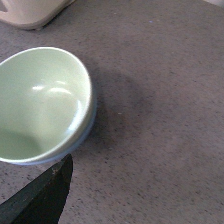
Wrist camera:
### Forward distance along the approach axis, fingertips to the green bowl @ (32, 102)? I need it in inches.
6.3

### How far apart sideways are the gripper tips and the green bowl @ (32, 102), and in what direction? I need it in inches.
left 5.8

